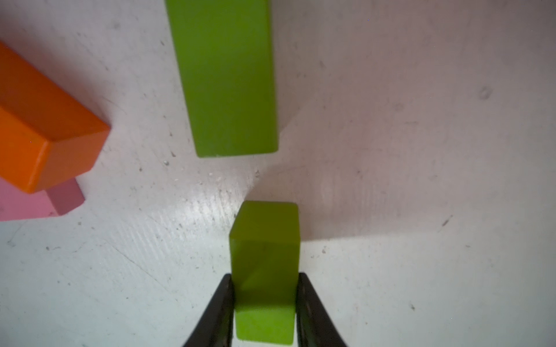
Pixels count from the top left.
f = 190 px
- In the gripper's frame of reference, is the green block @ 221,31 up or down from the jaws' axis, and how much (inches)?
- The gripper's vertical error to the green block @ 221,31, expressed in its own frame, is 3.8 in up.
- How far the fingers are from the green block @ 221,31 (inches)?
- I'd put it at 3.9 in.
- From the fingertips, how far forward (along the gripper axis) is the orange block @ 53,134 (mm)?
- 10 mm along the approach axis.
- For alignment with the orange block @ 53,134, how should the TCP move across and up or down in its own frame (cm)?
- It's 8.4 cm to the left and 6.7 cm up in the gripper's frame.
